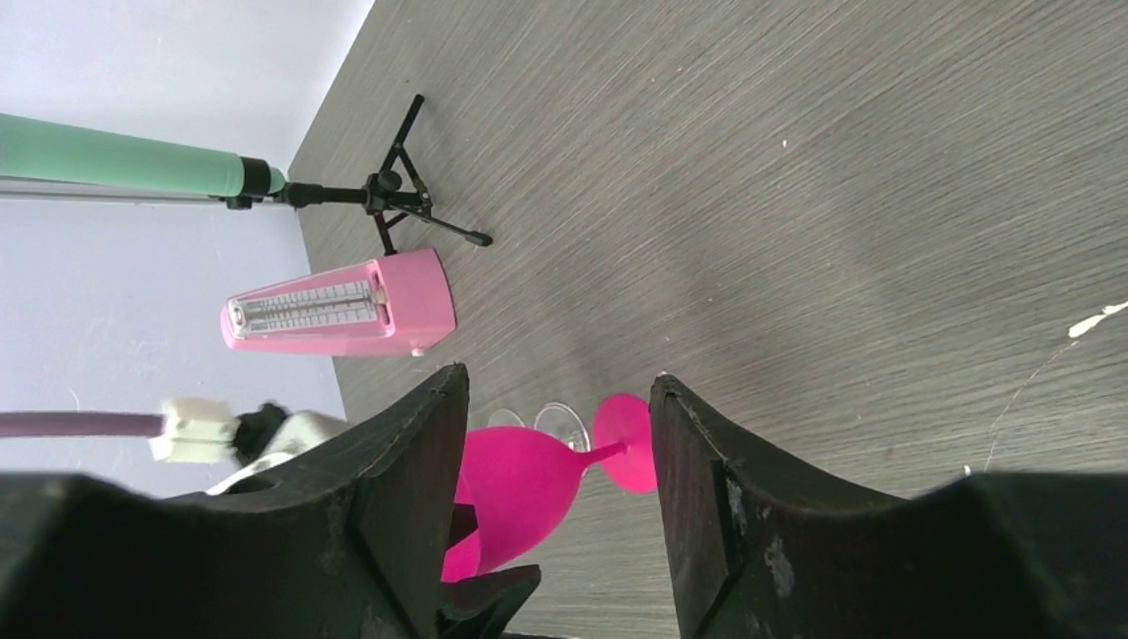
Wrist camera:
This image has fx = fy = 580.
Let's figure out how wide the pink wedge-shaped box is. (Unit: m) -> 0.085 m
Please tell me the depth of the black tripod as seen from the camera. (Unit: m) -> 0.547 m
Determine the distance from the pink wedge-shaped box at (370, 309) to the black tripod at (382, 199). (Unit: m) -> 0.106 m
